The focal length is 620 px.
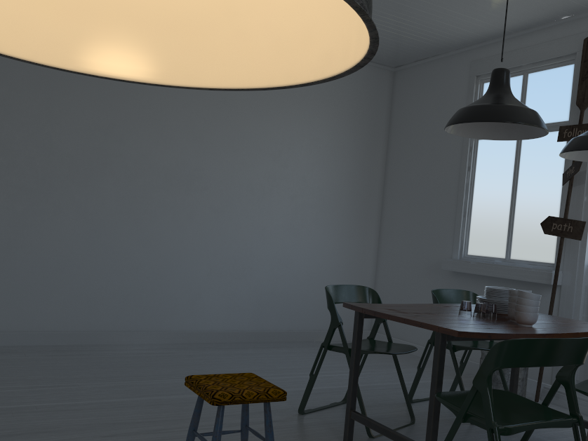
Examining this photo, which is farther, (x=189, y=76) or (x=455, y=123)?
(x=455, y=123)

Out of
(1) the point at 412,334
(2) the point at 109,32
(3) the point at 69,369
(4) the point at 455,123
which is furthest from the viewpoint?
(1) the point at 412,334

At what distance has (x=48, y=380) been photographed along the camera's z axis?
4994mm

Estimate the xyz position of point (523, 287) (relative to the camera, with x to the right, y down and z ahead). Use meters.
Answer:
(2.32, 0.68, 6.24)

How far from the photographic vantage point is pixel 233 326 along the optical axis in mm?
7358

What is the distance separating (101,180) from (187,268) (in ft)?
4.42

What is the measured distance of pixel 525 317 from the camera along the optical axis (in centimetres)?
373

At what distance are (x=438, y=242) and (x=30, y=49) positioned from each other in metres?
6.77

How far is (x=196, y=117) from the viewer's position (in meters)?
7.06

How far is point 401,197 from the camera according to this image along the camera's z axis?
806 centimetres

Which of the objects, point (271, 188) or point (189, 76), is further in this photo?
point (271, 188)

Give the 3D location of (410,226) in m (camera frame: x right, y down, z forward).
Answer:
(1.47, 0.07, 7.84)

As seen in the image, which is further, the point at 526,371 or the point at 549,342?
the point at 526,371

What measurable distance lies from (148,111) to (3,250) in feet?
6.75

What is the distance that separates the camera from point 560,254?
566cm

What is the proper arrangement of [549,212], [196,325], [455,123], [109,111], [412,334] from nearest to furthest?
1. [455,123]
2. [549,212]
3. [109,111]
4. [196,325]
5. [412,334]

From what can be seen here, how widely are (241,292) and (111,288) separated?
152 cm

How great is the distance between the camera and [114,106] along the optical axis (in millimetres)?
6620

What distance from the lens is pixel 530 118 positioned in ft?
12.4

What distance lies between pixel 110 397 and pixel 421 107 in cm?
517

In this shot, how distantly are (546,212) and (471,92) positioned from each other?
5.75 feet

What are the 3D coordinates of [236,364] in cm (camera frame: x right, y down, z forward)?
(-57, 144, 617)

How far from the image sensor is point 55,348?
6170mm
